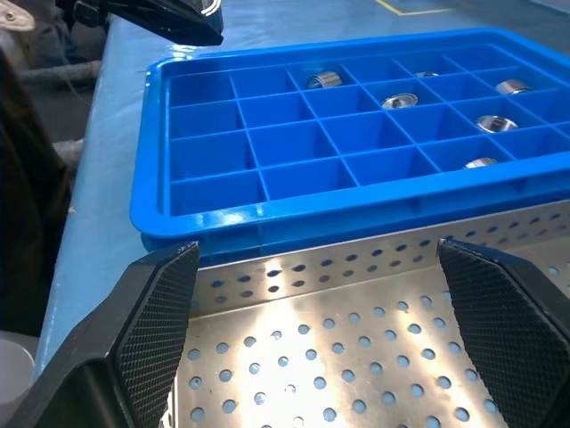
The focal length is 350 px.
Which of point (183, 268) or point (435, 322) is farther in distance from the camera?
point (435, 322)

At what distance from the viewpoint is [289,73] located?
0.335 meters

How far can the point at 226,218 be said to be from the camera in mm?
176

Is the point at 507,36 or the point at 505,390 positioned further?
the point at 507,36

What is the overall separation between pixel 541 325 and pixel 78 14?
28.3 cm

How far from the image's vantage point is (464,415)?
166mm

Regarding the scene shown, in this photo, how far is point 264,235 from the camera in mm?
187

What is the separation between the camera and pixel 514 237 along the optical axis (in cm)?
22.1

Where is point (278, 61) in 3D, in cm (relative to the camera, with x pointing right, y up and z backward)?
(0.0, 14.5, -33.3)

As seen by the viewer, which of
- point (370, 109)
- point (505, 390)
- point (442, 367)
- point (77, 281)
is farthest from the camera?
point (370, 109)

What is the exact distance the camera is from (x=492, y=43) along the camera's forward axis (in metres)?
0.363

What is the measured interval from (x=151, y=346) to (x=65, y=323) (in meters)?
0.174

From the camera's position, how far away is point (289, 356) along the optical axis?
187 millimetres

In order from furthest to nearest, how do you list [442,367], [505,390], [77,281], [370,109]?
[370,109]
[77,281]
[442,367]
[505,390]

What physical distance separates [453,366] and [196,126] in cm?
25.5

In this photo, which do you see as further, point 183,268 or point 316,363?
point 316,363

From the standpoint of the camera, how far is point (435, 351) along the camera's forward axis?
7.38 inches

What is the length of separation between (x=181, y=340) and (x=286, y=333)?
117 mm

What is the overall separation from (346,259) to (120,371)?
0.501 ft

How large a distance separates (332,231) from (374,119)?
0.429 ft

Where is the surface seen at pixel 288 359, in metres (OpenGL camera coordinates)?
(0.005, -0.077, -0.185)

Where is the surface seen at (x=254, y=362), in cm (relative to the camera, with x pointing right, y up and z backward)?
(-1.3, -7.8, -18.4)

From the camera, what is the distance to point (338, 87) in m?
0.313
